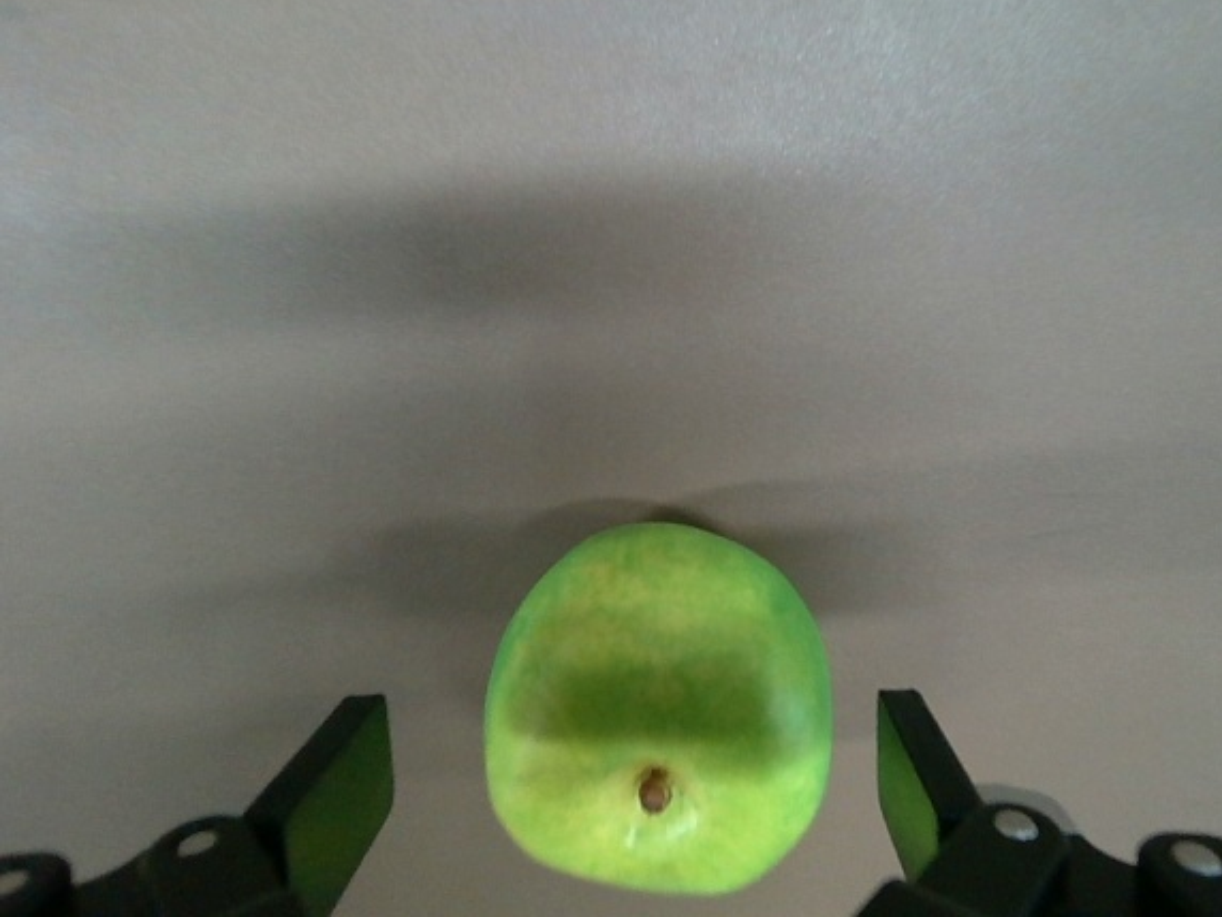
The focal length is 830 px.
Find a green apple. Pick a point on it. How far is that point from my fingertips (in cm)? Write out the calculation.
Where the fingertips would meet: pixel (634, 708), depth ≈ 16.4 cm
Green apple: pixel (656, 708), depth ≈ 16.8 cm
Ahead = object depth - fingertip depth = 16.8 - 16.4 = 0.4 cm
Right of the fingertips ≈ 0.4 cm
Down from the fingertips ≈ 0.2 cm
Straight-line distance = sqrt(ahead^2 + right^2 + down^2) = sqrt(0.4^2 + 0.4^2 + 0.2^2) = 0.6 cm
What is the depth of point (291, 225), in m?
0.198
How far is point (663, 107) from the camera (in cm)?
19.0
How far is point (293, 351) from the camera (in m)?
0.208
